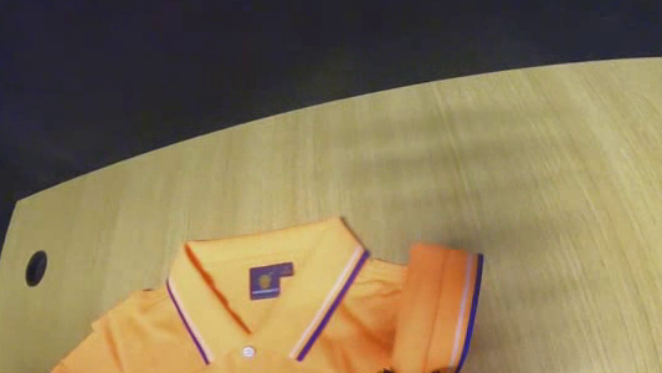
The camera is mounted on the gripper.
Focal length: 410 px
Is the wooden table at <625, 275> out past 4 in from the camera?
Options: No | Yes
Yes
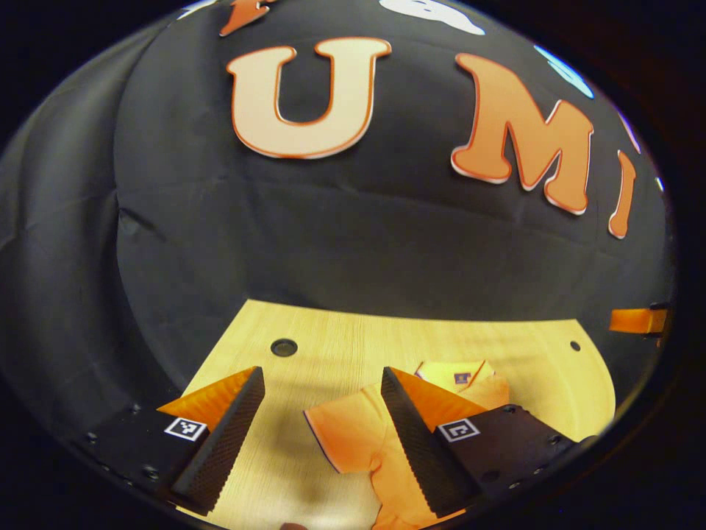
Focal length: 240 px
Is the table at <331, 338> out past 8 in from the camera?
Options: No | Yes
Yes
